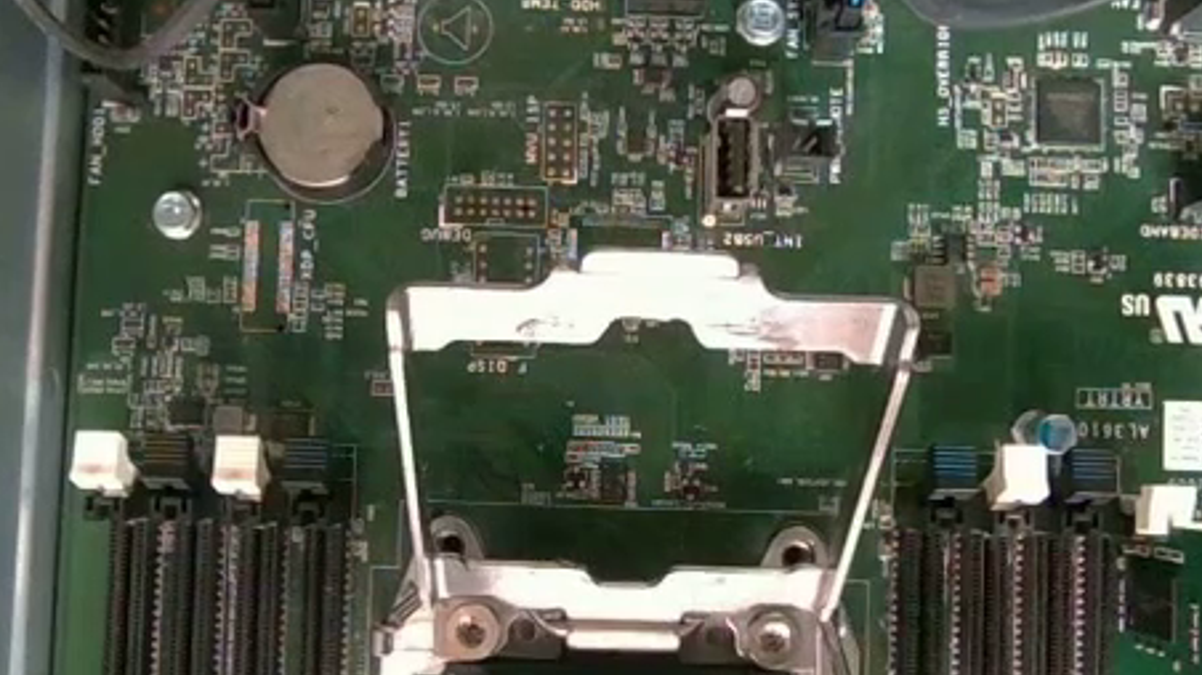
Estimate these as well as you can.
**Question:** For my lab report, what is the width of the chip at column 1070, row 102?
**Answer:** 11 millimeters

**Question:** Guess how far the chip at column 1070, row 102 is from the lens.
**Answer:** 174 millimeters

